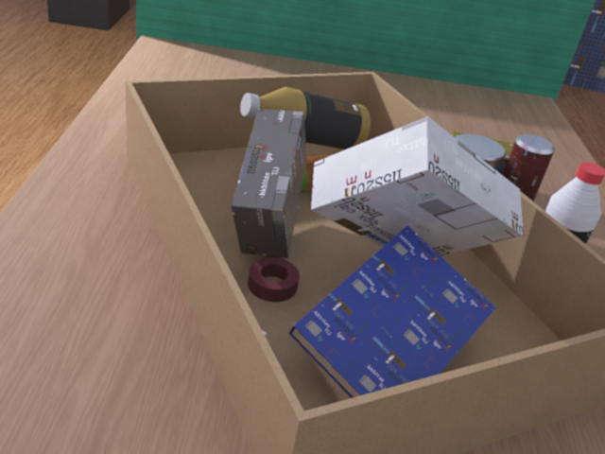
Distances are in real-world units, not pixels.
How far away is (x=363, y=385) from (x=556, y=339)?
0.926 feet

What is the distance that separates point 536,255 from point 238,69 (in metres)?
0.756

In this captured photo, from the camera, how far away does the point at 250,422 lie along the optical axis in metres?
0.561

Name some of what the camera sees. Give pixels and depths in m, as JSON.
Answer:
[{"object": "book", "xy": [392, 319], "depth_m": 0.644}]

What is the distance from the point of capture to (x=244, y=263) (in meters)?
0.781

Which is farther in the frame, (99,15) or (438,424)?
(99,15)

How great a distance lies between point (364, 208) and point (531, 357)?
0.235 meters

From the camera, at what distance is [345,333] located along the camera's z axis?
621mm

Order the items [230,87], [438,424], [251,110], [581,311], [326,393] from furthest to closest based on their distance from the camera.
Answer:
1. [230,87]
2. [251,110]
3. [581,311]
4. [326,393]
5. [438,424]

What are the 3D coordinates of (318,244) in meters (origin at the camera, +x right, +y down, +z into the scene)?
(0.020, 0.023, 0.834)

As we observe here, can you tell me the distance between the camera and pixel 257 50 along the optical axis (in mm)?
1383

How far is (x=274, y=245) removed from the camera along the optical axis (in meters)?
0.771

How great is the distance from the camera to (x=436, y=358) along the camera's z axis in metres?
0.633

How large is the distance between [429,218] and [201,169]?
0.384 m

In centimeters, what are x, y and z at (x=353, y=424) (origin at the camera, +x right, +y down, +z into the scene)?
(3.9, 15.0, 48.8)

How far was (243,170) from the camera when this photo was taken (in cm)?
75.4

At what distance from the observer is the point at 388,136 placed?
25.96 inches

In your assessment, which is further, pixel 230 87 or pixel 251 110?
pixel 230 87
